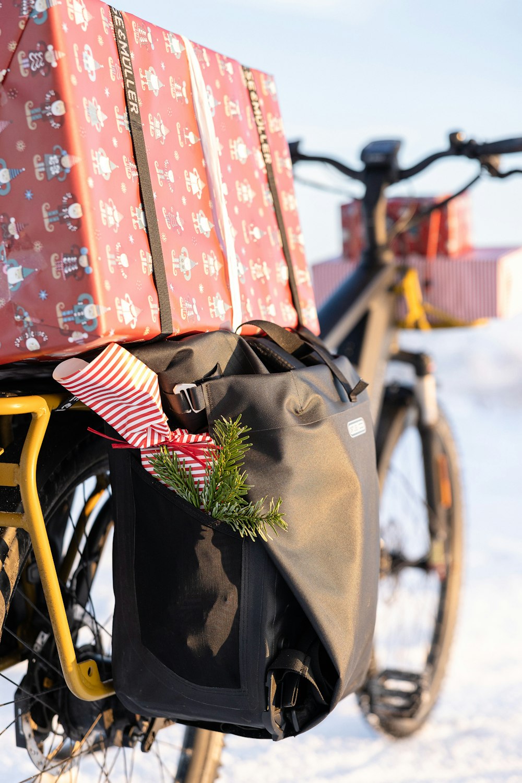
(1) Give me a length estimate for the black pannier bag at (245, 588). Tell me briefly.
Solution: Best guess, 0.43 m.
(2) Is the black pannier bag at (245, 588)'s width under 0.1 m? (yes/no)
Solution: No
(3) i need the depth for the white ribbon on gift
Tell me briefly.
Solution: Somewhere near 1.32 m.
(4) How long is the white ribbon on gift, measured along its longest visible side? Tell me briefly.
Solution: About 0.33 m, I think.
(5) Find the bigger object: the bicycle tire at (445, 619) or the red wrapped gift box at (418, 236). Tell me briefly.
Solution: The bicycle tire, at its longest.
